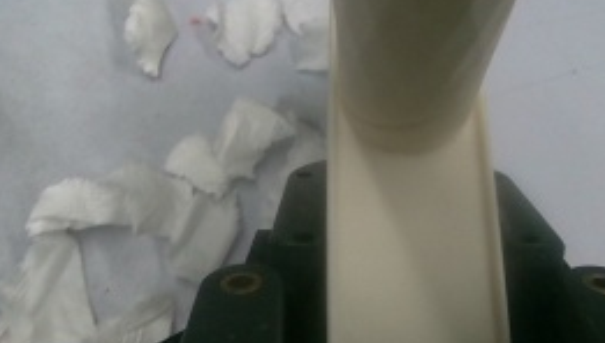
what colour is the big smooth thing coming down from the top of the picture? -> cream
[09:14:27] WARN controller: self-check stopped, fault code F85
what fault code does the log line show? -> F85
In terms of distance from the camera, does pixel x=492, y=100 exceed the spot at x=416, y=260? -> yes
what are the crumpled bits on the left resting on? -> the crumpled bits are lying on a pale, flat surface.
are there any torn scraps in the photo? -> yes, there are
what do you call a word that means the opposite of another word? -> a word that means the opposite of another is called an antonym.
